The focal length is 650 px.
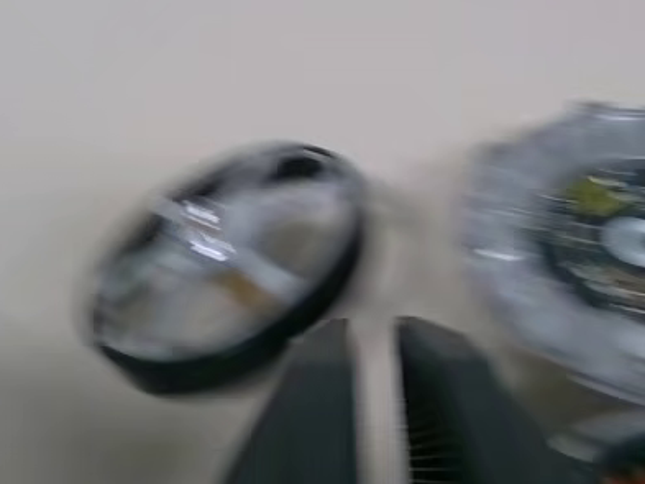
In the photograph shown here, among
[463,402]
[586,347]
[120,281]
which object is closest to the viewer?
[463,402]

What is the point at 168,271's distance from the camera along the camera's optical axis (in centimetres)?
19.0

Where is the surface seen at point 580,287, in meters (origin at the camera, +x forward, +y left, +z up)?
(0.149, -0.058, -0.011)

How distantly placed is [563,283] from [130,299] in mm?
114

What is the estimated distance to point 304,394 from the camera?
0.243ft

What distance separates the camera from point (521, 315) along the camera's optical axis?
0.474 feet

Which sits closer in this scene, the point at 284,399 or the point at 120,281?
the point at 284,399

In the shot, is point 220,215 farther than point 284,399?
Yes

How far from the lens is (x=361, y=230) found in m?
0.16

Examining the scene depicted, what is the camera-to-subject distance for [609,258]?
15.5 centimetres

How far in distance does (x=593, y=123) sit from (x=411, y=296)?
0.222 ft

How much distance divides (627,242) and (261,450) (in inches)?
4.84

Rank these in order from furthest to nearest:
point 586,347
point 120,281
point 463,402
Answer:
point 120,281 → point 586,347 → point 463,402

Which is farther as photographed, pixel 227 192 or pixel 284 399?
pixel 227 192

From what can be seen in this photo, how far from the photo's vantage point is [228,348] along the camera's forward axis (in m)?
0.14

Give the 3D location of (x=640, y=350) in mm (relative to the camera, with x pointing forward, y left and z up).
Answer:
(135, -66, -23)

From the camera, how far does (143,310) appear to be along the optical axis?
181mm

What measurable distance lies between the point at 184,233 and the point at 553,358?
10.8 cm

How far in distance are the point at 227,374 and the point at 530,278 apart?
7.3cm

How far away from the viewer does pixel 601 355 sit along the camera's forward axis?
0.445 ft

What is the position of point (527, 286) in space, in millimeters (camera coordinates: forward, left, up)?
(149, -47, -10)

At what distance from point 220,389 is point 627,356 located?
0.09 meters

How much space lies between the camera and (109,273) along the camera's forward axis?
18.4 centimetres
